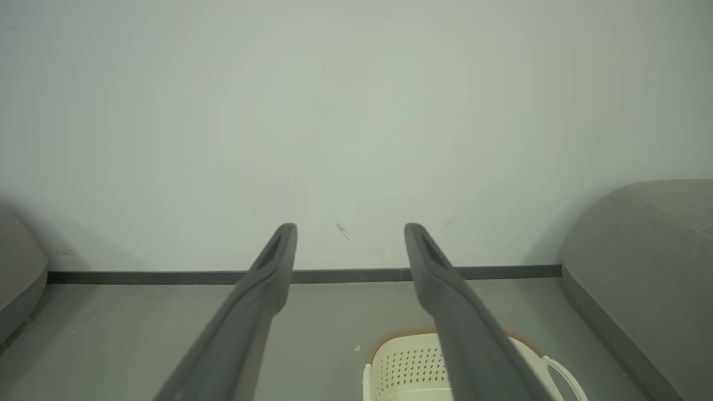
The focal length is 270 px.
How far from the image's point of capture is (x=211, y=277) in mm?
702

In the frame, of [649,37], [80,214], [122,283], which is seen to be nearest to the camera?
[649,37]

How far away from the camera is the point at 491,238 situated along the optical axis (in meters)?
0.671

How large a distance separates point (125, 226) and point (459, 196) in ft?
2.585

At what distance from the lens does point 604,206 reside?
0.537 m

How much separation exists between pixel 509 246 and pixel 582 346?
0.254 metres

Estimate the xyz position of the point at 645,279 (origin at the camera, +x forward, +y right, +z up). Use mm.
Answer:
(434, 496, -149)

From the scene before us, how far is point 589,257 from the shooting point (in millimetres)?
554

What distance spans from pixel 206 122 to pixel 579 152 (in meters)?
0.756

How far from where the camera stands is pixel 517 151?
21.73 inches

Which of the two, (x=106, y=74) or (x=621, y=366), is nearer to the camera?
(x=106, y=74)

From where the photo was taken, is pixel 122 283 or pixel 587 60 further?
pixel 122 283

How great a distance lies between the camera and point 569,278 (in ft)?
2.044

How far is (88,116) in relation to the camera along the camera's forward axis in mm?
493

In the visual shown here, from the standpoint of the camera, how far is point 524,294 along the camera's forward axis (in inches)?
26.95

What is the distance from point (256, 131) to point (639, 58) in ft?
2.376

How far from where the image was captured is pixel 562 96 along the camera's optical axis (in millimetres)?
495

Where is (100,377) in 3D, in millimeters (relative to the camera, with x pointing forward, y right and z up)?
(479, -492, -355)

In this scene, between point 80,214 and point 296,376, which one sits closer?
point 296,376

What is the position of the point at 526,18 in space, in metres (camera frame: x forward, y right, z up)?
(0.428, 0.277, 0.287)

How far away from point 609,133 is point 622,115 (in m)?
0.039

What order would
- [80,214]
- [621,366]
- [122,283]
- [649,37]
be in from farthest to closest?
[122,283]
[80,214]
[621,366]
[649,37]

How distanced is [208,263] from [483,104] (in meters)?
0.737
